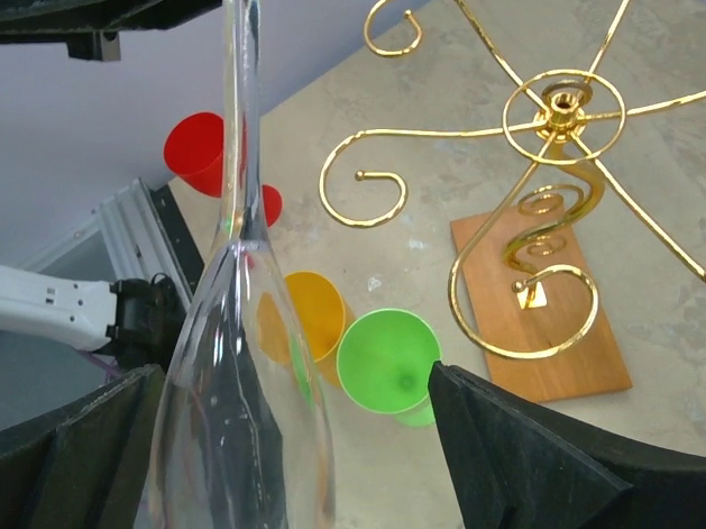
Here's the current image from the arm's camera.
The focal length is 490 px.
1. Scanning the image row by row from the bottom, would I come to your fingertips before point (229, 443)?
No.
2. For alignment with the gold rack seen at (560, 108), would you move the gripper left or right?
For the gold rack seen at (560, 108), it's right.
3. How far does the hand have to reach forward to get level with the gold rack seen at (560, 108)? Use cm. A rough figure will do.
Something like 15 cm.
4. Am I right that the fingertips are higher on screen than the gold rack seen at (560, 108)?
No.
